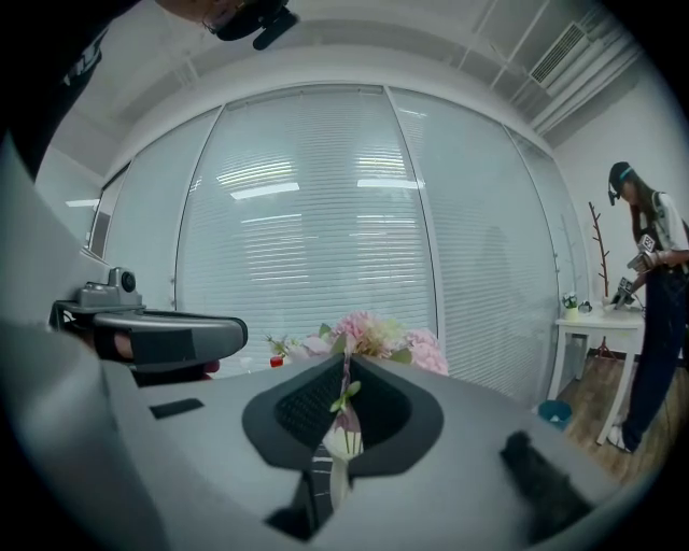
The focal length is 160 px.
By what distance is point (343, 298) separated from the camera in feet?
1.877

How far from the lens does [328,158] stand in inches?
24.70

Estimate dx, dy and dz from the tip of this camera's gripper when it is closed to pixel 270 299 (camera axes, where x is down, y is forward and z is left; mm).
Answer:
(39, 449, 268)

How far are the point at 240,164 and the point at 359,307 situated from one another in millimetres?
848

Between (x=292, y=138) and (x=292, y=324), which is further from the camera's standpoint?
(x=292, y=138)

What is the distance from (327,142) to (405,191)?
0.429 metres

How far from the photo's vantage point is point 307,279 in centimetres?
57.1

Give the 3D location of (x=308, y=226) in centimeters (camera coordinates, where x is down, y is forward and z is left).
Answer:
(-18.1, 59.0, 14.4)

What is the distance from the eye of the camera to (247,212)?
584mm

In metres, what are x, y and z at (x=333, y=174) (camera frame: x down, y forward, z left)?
(-0.418, 0.618, 0.056)

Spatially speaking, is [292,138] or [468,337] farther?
[292,138]

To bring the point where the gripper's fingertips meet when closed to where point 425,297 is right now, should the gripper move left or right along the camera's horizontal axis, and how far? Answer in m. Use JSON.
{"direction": "right", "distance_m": 0.311}

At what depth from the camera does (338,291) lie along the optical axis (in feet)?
1.882

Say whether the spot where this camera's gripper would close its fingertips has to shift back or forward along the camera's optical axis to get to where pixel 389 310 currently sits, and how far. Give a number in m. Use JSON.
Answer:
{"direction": "forward", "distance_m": 0.470}

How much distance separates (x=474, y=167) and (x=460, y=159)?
97 millimetres

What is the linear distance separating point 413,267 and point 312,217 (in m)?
0.430

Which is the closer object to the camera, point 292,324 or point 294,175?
point 292,324

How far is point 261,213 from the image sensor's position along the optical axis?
0.586 m

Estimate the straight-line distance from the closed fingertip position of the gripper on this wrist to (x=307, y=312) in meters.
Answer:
0.479

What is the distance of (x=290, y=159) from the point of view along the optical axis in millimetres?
619

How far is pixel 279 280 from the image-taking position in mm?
565

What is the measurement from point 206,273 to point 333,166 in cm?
70.1

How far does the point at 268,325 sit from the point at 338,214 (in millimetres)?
490

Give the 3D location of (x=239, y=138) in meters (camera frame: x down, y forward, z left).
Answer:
(-0.733, 0.625, 0.575)

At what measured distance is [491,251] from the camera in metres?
0.617
